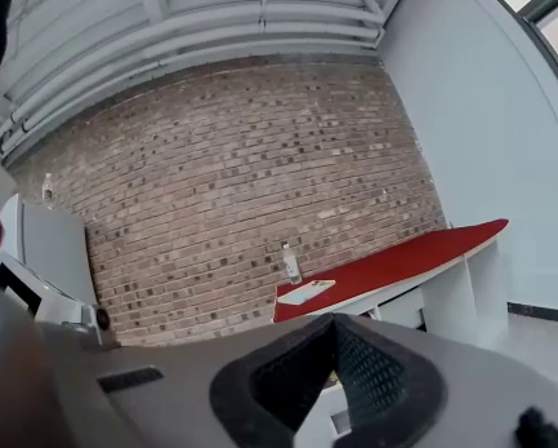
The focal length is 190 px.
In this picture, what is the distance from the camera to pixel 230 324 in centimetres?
116.0

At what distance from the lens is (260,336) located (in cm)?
8.2

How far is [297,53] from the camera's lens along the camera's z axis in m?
1.40

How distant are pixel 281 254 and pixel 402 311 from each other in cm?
85.2

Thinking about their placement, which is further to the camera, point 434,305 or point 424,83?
point 424,83

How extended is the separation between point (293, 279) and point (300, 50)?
1882 millimetres

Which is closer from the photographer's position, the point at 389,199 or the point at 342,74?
the point at 389,199

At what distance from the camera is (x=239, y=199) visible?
1.25m

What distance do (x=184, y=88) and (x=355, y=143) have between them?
140.3 centimetres

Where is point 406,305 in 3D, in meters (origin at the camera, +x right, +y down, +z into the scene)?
(0.774, 0.532, 0.993)

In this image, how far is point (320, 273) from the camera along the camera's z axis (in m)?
1.16

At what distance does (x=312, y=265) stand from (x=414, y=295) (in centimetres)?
69.9

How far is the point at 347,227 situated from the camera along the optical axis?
1222 mm

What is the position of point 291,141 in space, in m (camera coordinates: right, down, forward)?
(0.072, -0.571, 1.292)

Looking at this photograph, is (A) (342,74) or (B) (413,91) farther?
(A) (342,74)

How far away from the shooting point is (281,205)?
1240 millimetres

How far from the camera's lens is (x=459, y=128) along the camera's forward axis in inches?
34.11
